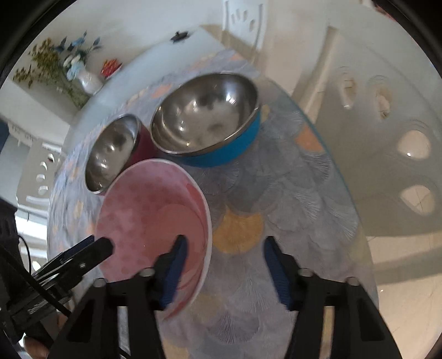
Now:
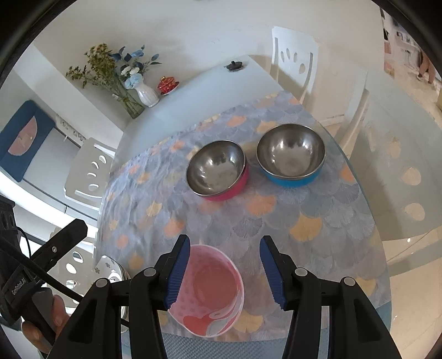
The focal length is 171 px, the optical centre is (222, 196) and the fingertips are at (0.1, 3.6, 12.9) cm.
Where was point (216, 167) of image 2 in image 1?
[119, 152]
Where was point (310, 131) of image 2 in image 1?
[233, 76]
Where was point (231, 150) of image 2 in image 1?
[130, 127]
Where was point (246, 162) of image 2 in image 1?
[138, 138]
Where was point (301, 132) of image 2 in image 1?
[221, 82]
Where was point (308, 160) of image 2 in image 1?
[236, 119]
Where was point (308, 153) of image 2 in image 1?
[236, 109]
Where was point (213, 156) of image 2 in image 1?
[113, 139]
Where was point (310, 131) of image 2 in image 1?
[234, 76]
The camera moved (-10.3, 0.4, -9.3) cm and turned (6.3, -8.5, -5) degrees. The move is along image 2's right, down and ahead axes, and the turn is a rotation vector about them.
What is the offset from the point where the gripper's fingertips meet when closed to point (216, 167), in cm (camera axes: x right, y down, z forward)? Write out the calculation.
Match in image 1: (119, 152)
Lens distortion: too large to triangulate
Depth by eye ≈ 33.8 cm
Right of the camera ≈ -1.2 cm
Down from the camera ≈ -5.9 cm
From the fingertips = (right, down, depth) - fingertips = (-1.2, -5.9, 33.8) - (0.1, 3.6, 12.9) = (-1.3, -9.5, 20.9) cm
Between the fingers? no
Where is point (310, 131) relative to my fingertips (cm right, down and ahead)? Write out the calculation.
Match in image 1: (233, 76)
Lens distortion: too large to triangulate
Depth by eye ≈ 25.3 cm
Right of the camera ≈ 15.3 cm
Down from the camera ≈ -11.4 cm
From the fingertips = (right, down, depth) - fingertips = (15.3, -11.4, 25.3) - (0.1, 3.6, 12.9) = (15.2, -15.0, 12.4) cm
Between the fingers? no
